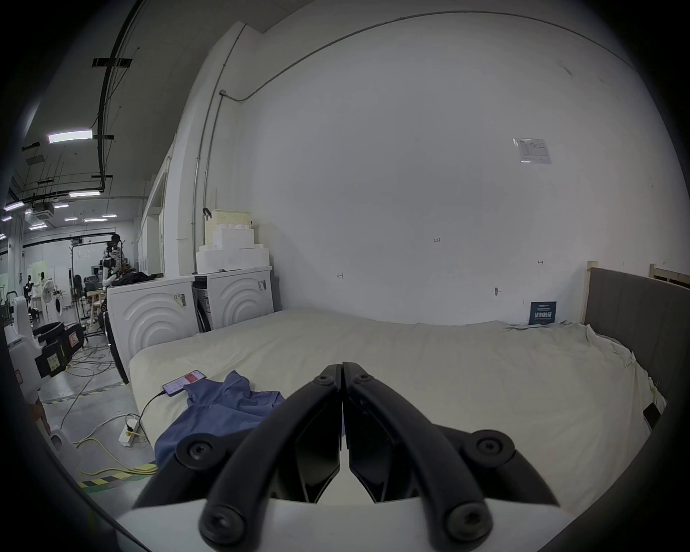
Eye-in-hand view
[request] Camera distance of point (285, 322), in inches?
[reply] 47.0 in
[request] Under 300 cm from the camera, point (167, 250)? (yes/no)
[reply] Yes
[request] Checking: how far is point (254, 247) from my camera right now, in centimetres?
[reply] 150.3 cm
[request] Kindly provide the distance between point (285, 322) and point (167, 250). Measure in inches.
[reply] 73.4 in
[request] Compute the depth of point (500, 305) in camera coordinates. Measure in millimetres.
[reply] 900 mm
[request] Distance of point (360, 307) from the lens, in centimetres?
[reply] 134.2 cm
